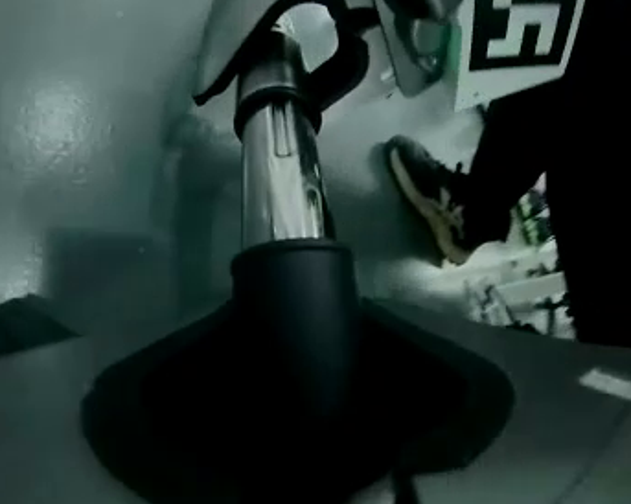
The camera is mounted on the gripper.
How much farther than the point at (x=92, y=304) is the point at (x=168, y=52) from the camera?

4 cm

Please tell me whether the point at (x=61, y=332) or the point at (x=109, y=216) is farther from the camera.

The point at (x=109, y=216)

Now determine: the point at (x=63, y=148) or the point at (x=129, y=72), which is farther from the camera?

The point at (x=129, y=72)

depth from camera for the point at (x=129, y=32)

17 cm

What's the distance between the point at (x=92, y=304) and the point at (x=63, y=148)?

11 cm

